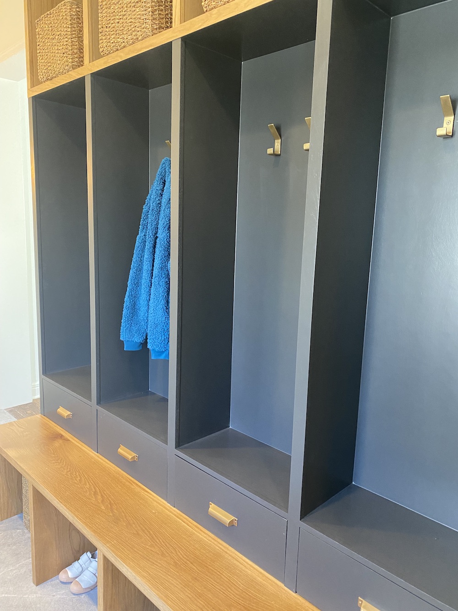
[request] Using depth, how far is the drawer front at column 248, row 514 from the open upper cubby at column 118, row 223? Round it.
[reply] 111 centimetres.
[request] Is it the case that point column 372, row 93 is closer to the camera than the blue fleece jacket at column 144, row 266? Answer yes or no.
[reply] Yes.
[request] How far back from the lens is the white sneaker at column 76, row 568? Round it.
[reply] 226 centimetres.
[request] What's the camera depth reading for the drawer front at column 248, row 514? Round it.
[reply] 181 centimetres.
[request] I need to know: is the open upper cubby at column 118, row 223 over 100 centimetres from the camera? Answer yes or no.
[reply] Yes.
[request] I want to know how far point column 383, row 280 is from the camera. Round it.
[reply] 179 centimetres.
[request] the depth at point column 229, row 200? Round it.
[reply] 207 centimetres.
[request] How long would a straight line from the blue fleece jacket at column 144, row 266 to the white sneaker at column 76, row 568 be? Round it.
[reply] 107 centimetres.
